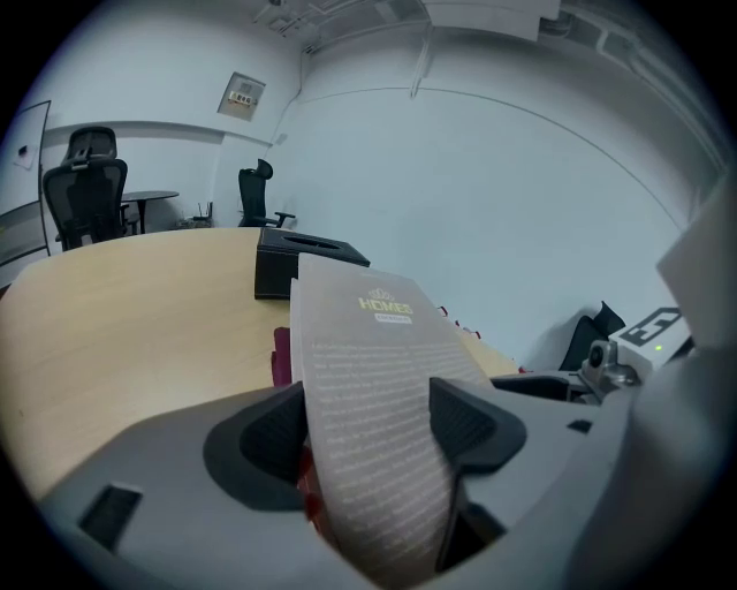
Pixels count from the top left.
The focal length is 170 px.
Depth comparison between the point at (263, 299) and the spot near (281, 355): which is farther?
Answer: The point at (263, 299).
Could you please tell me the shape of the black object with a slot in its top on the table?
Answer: A rectangular box
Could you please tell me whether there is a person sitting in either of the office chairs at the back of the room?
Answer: No, nobody is sitting in those chairs.
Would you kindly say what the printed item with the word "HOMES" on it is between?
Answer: It is between the two dark-tipped jaws of the gripper.
